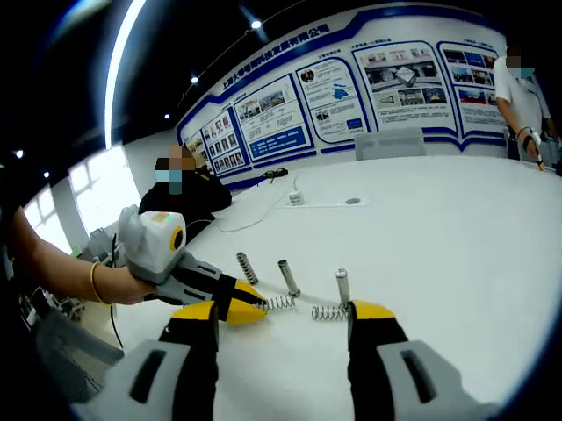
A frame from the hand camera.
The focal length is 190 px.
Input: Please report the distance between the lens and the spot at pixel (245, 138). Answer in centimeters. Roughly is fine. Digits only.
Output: 284
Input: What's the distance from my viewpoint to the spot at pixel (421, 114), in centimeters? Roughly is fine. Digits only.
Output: 130
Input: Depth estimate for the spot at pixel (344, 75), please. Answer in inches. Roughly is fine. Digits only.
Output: 61
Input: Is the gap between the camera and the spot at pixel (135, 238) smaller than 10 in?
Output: Yes
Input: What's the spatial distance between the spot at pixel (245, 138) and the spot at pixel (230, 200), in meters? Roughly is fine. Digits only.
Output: 2.38
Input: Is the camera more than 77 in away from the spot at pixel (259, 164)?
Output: Yes
